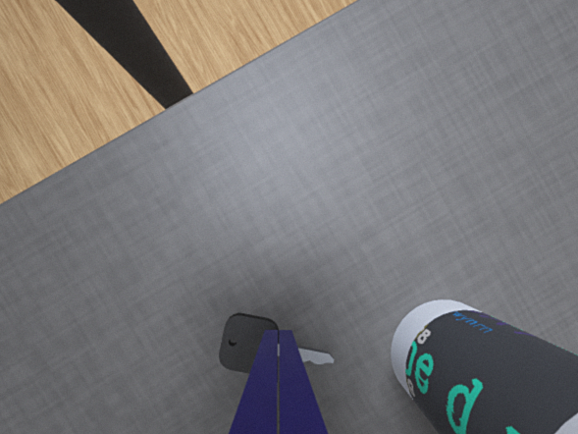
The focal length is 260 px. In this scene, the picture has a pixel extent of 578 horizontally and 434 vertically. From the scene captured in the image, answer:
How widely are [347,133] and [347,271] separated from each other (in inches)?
2.72

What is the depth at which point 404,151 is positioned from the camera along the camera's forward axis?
0.439ft

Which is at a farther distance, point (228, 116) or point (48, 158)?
point (48, 158)

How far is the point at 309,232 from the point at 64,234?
4.72 inches

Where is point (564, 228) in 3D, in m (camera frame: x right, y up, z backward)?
(0.141, -0.006, -0.138)

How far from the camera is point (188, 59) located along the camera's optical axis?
1.043 metres

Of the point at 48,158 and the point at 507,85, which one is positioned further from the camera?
the point at 48,158

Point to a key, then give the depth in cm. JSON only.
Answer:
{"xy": [250, 340], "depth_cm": 12.5}

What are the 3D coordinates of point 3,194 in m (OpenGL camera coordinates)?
(-1.123, 0.086, -1.001)

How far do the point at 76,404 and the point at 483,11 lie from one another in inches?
11.07

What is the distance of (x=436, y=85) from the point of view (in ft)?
0.442

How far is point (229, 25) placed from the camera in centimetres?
105.2

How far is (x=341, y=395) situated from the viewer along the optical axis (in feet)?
0.430

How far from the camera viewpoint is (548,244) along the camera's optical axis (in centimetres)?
13.7

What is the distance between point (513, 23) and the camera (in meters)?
0.137

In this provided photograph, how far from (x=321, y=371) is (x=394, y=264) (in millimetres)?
65

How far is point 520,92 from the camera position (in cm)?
13.7
